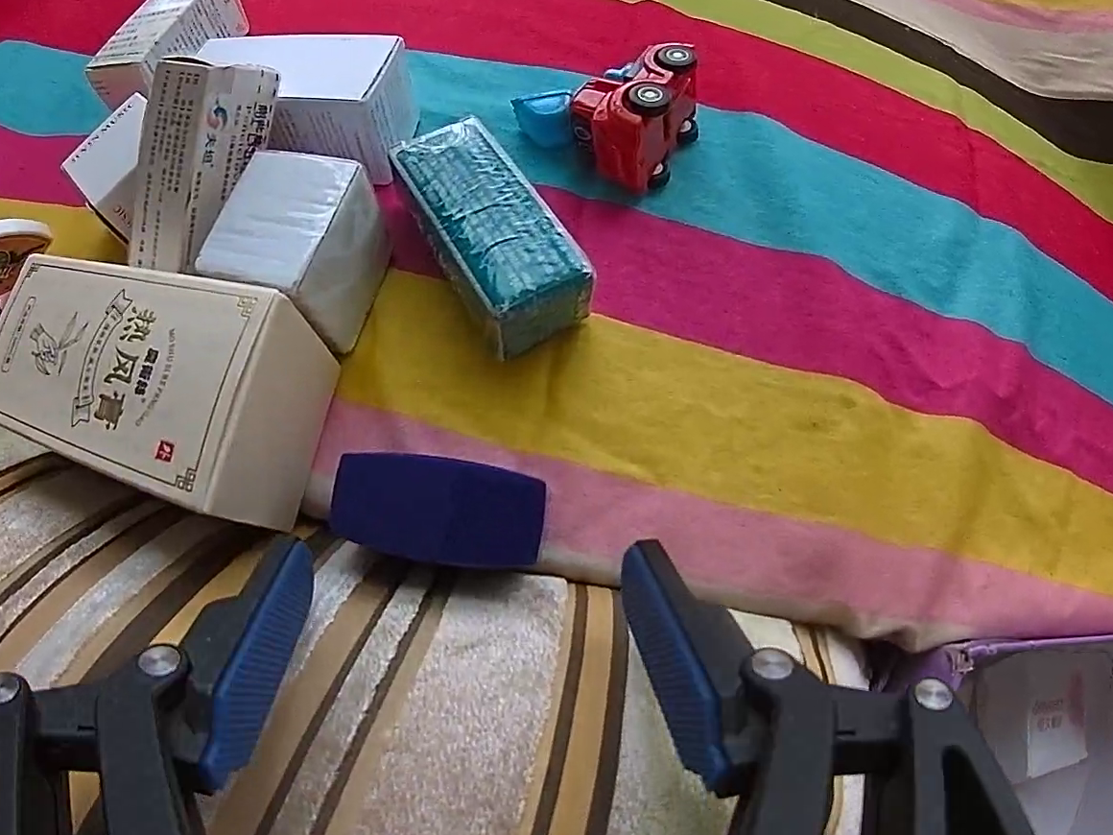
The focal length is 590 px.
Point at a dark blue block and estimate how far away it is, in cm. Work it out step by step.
Location: (430, 510)
Endpoints: (331, 494), (542, 526)
Span in the image = sqrt((542 - 331)**2 + (526 - 494)**2) = 213 px
Actual span ~ 4.8 cm
Distance from the camera = focal length * actual span / span in the image = 590 * 4.8 / 213 = 13.3 cm
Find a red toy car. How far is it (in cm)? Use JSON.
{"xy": [632, 115], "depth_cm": 15.7}
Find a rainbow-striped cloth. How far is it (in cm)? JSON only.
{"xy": [899, 367], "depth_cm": 15.5}
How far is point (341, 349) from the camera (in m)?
0.165
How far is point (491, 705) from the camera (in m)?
0.102
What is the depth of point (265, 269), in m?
0.133
